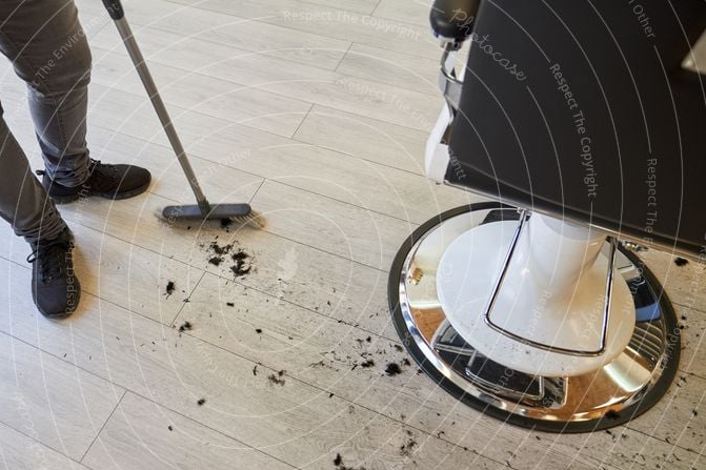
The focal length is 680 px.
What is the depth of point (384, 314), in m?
1.54
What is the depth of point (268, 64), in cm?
204.7
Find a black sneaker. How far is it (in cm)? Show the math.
Pixel: (101, 183)
Edges: (45, 189), (149, 178)
Size in pixels = √((149 − 45)² + (189 − 178)²) = 105 px
Real size ≈ 27.4 cm
Depth = focal length × real size / size in pixels = 680 × 27.4 / 105 = 177.4 cm
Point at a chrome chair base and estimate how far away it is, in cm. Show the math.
Pixel: (531, 388)
Edges: (388, 289), (666, 390)
Size in pixels = √((666 − 388)² + (390 − 289)²) = 296 px
Real size ≈ 62.2 cm
Depth = focal length × real size / size in pixels = 680 × 62.2 / 296 = 142.9 cm
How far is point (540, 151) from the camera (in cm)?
99.3
